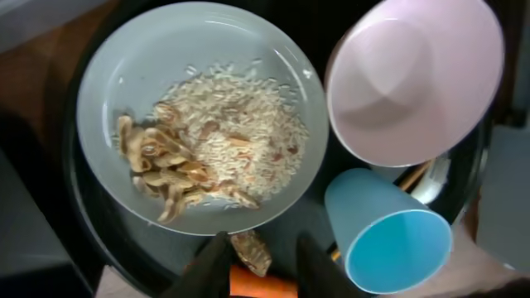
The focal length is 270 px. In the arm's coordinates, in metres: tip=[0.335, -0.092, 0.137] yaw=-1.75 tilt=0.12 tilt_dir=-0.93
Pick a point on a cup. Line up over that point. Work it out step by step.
Cup: pixel (392, 235)
Where the gripper would land: (251, 136)
Error right in the image ≈ 0.120 m
Error up in the image ≈ -0.086 m
Image right, in the arm's axes = (cos(yaw), sin(yaw)) = (cos(-1.75), sin(-1.75)) = (-0.178, -0.984)
Image up, in the arm's axes = (-sin(yaw), cos(yaw)) = (0.984, -0.178)
Move = error right · image right + error up · image up = 0.120 · (-0.178, -0.984) + (-0.086) · (0.984, -0.178) = (-0.106, -0.103) m
Goal = tip + move = (0.335, -0.092) + (-0.106, -0.103) = (0.229, -0.195) m
Distance to move = √((-0.106)² + (-0.103)²) = 0.148 m
Lined up to begin with (within 0.02 m)? 0.148 ≥ 0.02, so no
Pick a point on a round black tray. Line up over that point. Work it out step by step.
Round black tray: pixel (150, 252)
Where the gripper would land: (251, 136)
Error right in the image ≈ -0.102 m
Error up in the image ≈ -0.127 m
Image right, in the arm's axes = (cos(yaw), sin(yaw)) = (cos(-1.75), sin(-1.75)) = (-0.178, -0.984)
Image up, in the arm's axes = (-sin(yaw), cos(yaw)) = (0.984, -0.178)
Move = error right · image right + error up · image up = -0.102 · (-0.178, -0.984) + (-0.127) · (0.984, -0.178) = (-0.107, 0.123) m
Goal = tip + move = (0.335, -0.092) + (-0.107, 0.123) = (0.228, 0.031) m
Distance to move = √((-0.107)² + 0.123²) = 0.163 m
Lined up to begin with (within 0.02 m)? 0.163 ≥ 0.02, so no
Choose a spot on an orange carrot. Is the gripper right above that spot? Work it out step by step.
Orange carrot: pixel (249, 285)
Where the gripper would land: (251, 136)
Error right in the image ≈ -0.003 m
Error up in the image ≈ -0.161 m
Image right, in the arm's axes = (cos(yaw), sin(yaw)) = (cos(-1.75), sin(-1.75)) = (-0.178, -0.984)
Image up, in the arm's axes = (-sin(yaw), cos(yaw)) = (0.984, -0.178)
Move = error right · image right + error up · image up = -0.003 · (-0.178, -0.984) + (-0.161) · (0.984, -0.178) = (-0.158, 0.032) m
Goal = tip + move = (0.335, -0.092) + (-0.158, 0.032) = (0.177, -0.060) m
Distance to move = √((-0.158)² + 0.032²) = 0.161 m
Lined up (within 0.02 m)? 0.161 ≥ 0.02, so no
